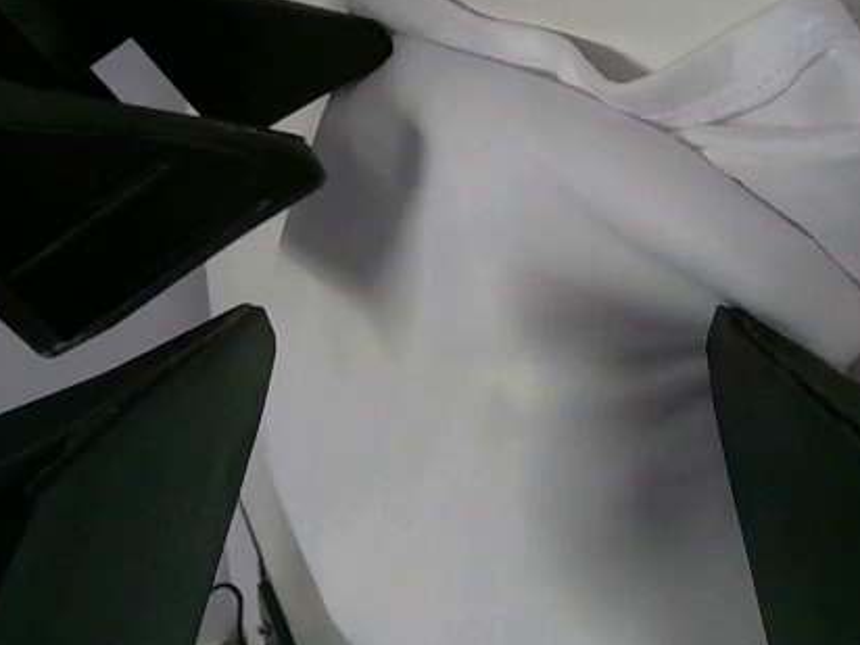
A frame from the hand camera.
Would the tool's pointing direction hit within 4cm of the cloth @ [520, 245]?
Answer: yes
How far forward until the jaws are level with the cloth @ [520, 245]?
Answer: 3.6cm more.
